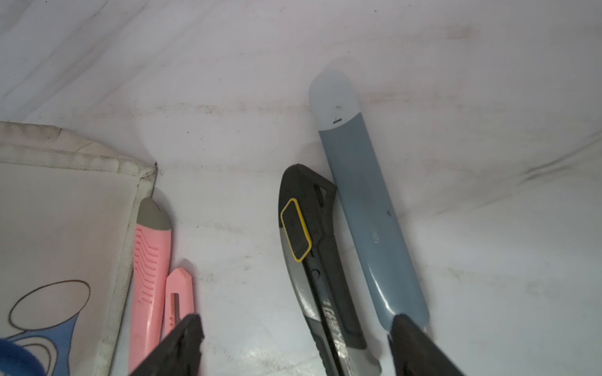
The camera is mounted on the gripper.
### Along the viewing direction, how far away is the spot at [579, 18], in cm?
13.4

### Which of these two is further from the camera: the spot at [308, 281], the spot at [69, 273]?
spot at [69, 273]

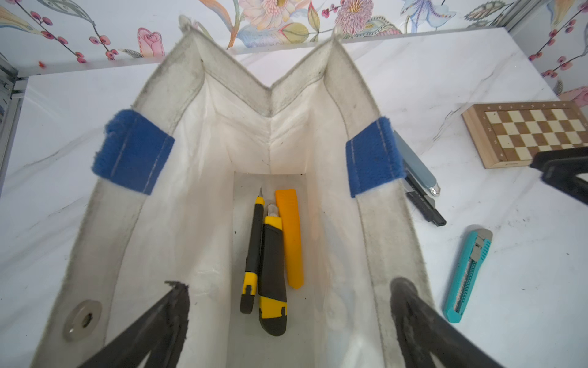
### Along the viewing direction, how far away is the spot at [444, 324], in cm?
6.9

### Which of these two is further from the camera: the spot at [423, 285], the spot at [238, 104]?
spot at [238, 104]

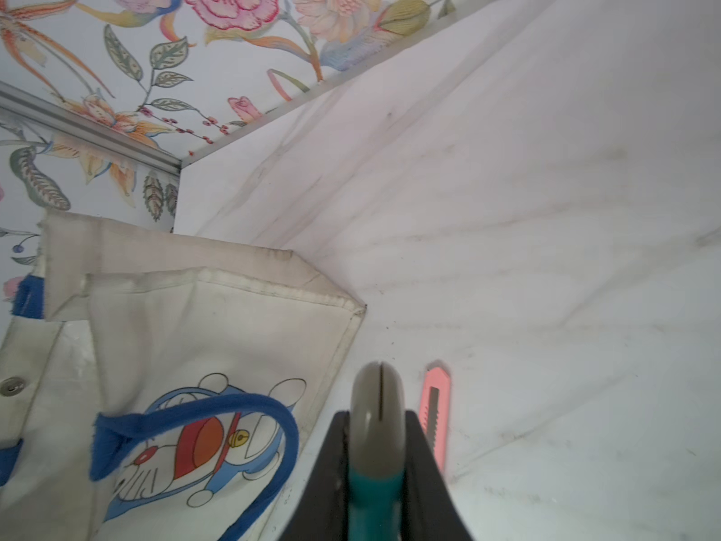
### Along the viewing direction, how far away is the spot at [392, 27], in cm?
37.9

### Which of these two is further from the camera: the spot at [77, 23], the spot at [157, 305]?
spot at [77, 23]

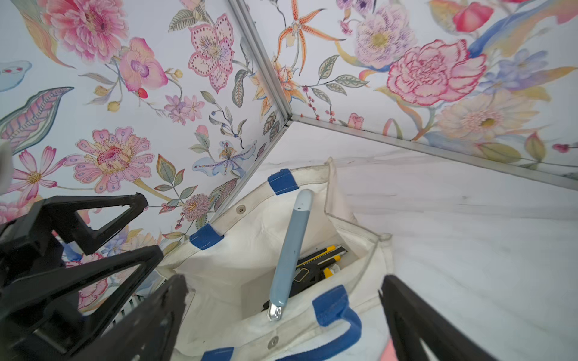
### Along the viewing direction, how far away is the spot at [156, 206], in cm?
55.5

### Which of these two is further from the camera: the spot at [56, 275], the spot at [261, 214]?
spot at [261, 214]

